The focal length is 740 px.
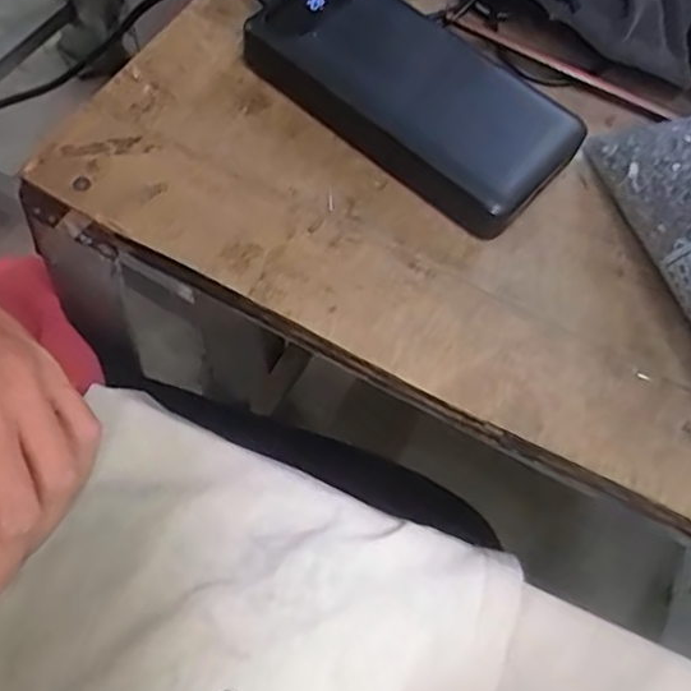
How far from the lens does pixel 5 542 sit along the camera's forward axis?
0.739ft

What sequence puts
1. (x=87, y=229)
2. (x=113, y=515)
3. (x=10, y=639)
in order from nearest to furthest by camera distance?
(x=10, y=639)
(x=113, y=515)
(x=87, y=229)

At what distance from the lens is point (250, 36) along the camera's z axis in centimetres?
34.1

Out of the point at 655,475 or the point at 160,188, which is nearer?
the point at 655,475

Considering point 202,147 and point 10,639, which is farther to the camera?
point 202,147

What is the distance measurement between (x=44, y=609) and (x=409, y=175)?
8.92 inches

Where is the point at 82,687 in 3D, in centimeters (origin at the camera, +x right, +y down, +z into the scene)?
(-8.8, 11.4, 25.2)

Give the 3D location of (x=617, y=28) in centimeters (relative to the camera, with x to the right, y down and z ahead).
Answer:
(13.2, -15.4, 35.5)

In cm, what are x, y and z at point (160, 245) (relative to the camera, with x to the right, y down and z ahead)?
(-7.8, -4.2, 30.2)

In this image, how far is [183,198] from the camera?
31.6 centimetres

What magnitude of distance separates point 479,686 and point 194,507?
0.120m

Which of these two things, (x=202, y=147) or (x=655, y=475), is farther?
(x=202, y=147)

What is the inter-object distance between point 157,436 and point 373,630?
0.112 meters

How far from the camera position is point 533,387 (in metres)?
0.301

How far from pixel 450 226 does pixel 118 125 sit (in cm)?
16.0

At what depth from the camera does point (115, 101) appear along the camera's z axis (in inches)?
13.18

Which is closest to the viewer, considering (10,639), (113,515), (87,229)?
(10,639)

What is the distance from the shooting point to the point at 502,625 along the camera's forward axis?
11.13 inches

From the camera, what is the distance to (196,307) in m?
0.948

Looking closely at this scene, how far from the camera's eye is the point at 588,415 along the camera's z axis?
299 mm

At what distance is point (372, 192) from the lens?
33.4 centimetres

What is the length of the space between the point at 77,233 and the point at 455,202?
0.169 metres

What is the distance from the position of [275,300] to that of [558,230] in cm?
13.3
